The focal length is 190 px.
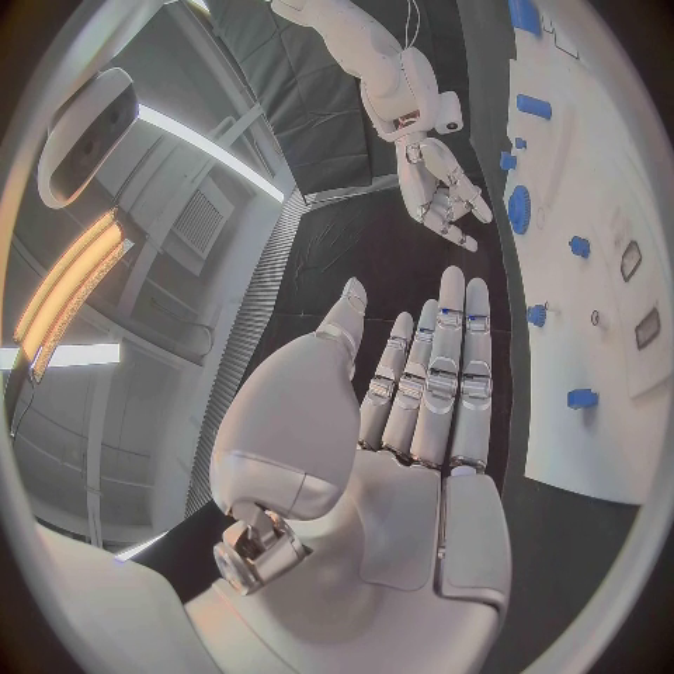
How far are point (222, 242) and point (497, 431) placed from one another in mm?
2406

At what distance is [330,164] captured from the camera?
105.9cm

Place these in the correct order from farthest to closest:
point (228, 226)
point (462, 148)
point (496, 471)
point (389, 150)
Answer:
point (228, 226), point (389, 150), point (462, 148), point (496, 471)

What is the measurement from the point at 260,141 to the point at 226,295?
156.6 centimetres

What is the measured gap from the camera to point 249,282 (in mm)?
1644

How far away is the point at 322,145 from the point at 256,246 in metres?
1.157

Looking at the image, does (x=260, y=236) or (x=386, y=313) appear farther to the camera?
(x=260, y=236)

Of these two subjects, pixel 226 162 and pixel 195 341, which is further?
pixel 195 341

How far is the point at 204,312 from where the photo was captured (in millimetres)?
1659

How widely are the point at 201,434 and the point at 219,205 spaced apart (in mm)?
1835

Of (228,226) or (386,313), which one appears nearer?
(386,313)

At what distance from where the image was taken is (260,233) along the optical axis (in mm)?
1842

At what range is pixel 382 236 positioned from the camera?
0.943m

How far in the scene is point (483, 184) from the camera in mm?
711

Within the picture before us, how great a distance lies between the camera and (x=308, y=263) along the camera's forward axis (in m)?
1.173

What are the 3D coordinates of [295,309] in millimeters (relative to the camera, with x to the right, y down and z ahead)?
(-260, -138, 1102)

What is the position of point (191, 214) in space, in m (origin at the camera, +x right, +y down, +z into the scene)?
(-1.449, -0.976, 1.393)

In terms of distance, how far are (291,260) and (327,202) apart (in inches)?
17.36

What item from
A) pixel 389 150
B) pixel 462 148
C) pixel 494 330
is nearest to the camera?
pixel 494 330

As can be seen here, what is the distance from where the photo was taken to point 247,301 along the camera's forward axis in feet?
4.955

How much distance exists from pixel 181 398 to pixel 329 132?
7.246ft

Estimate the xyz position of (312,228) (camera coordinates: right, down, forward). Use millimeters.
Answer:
(-195, -630, 1269)

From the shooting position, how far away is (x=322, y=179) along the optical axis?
1147mm
